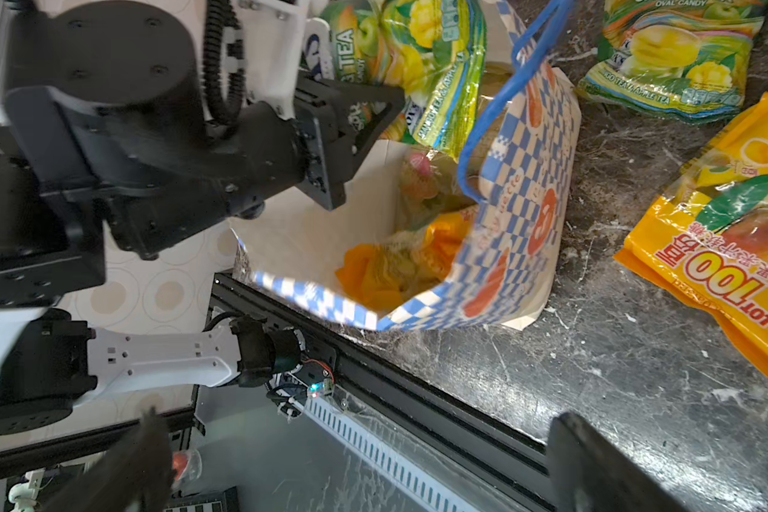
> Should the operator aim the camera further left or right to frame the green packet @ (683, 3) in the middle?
right
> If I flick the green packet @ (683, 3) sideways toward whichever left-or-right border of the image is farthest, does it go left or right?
left
